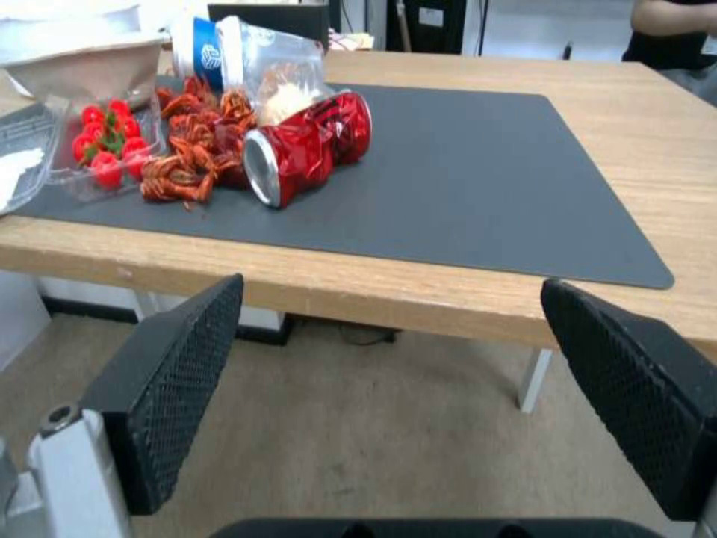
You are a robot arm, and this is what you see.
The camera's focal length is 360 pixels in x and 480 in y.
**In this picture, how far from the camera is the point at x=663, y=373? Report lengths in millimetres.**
76 mm

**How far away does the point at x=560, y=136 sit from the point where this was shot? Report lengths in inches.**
17.1 in

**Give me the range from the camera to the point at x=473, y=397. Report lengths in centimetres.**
112.0 cm

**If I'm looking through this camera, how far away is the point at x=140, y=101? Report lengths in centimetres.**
50.5 cm

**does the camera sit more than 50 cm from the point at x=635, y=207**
no

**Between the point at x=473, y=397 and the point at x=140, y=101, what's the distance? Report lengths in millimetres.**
1017 mm

